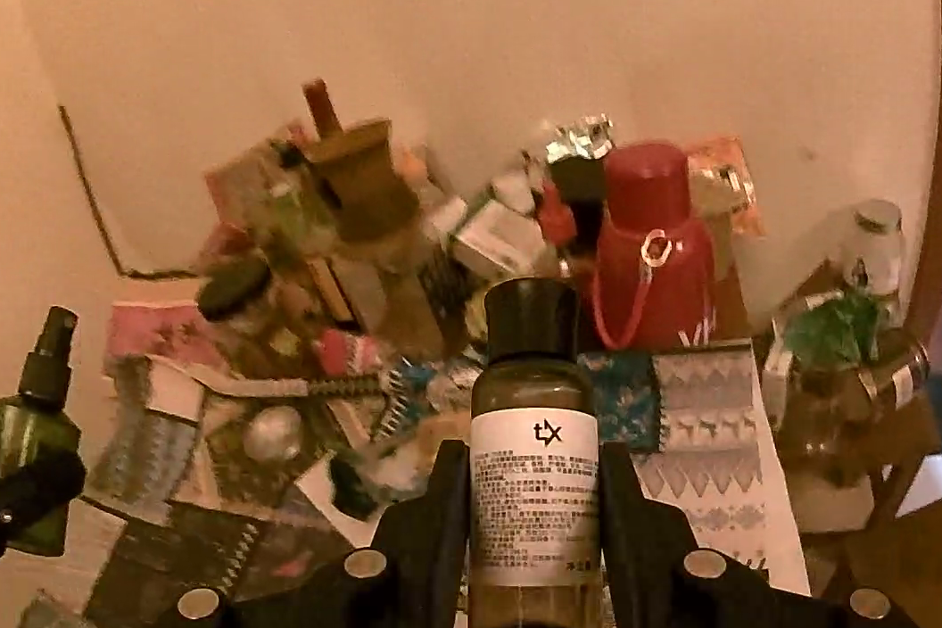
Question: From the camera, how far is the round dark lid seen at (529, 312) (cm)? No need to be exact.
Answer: It's about 12 cm away.

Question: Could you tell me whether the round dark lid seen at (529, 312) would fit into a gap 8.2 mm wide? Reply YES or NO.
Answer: NO.

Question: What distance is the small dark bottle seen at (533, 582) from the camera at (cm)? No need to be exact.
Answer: The camera is 9 cm from the small dark bottle seen at (533, 582).

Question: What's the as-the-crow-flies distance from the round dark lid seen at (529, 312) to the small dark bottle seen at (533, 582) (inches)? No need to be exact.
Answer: Close to 2 in.

